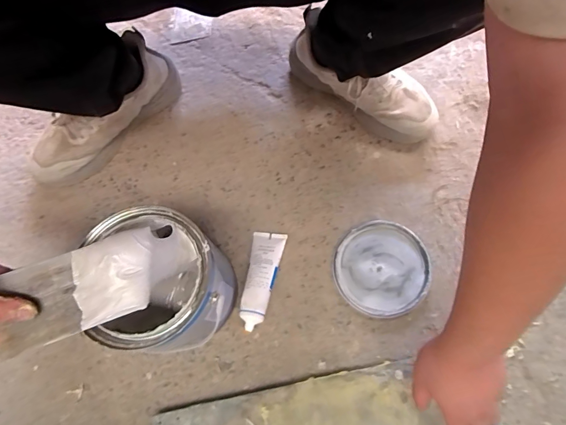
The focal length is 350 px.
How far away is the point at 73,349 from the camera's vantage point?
0.532 m

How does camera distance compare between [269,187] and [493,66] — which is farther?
[269,187]

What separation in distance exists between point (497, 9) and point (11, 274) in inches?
16.88

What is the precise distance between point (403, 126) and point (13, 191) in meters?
0.655

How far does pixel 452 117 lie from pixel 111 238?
575 mm

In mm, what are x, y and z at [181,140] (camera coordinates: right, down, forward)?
(-177, -126, 627)

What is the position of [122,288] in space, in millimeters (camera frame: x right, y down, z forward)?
(-147, 70, 335)

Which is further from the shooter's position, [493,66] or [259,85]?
[259,85]

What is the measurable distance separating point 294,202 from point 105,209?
0.309 metres

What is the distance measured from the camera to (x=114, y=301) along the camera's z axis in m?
0.336

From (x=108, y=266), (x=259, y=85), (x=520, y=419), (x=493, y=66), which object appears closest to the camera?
(x=493, y=66)

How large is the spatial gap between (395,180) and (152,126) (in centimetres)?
43.3

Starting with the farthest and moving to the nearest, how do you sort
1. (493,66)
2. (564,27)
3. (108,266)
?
(108,266), (493,66), (564,27)

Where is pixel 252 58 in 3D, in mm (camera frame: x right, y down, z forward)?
(-55, -290, 669)

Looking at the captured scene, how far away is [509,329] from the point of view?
0.273 metres

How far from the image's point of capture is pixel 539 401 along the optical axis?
47.4cm

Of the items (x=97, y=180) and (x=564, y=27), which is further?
(x=97, y=180)

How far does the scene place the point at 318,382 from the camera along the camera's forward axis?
479mm

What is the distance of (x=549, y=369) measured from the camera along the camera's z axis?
1.592 ft

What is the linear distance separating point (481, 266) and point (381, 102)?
1.189 feet

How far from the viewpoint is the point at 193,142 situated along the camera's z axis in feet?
2.054

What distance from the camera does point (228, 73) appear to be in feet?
2.179

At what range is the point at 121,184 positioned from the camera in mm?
610
